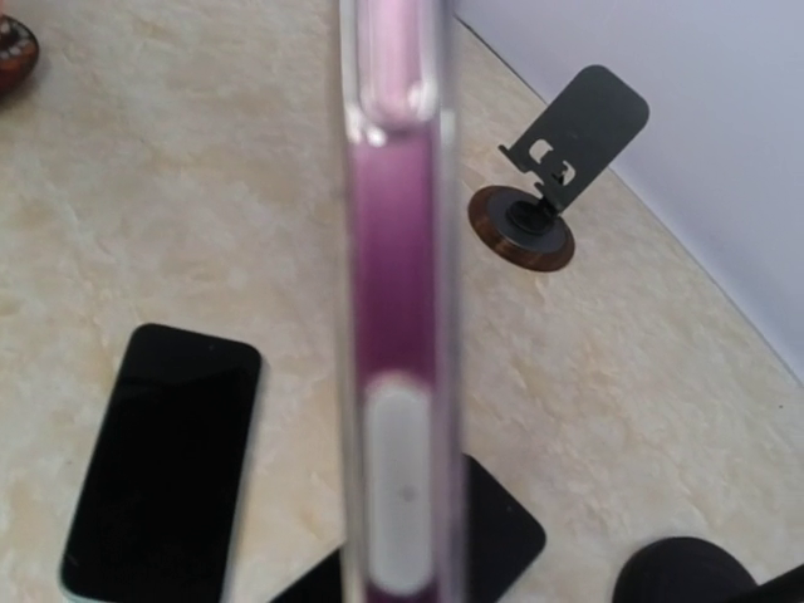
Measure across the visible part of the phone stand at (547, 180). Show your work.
Actual size ≈ 15.8 cm
Edges: (504, 258), (609, 70)
Size in the image = √((609 - 504)² + (258 - 70)²) = 215 px
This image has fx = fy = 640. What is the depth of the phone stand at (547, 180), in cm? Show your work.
Distance = focal length · actual size / size in the image = 640 · 15.8 / 215 = 47.0 cm
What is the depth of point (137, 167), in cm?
41.3
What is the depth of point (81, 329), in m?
0.319
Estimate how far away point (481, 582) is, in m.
0.294
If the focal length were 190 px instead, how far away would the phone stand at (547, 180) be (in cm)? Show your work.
Distance = focal length · actual size / size in the image = 190 · 15.8 / 215 = 14.0 cm
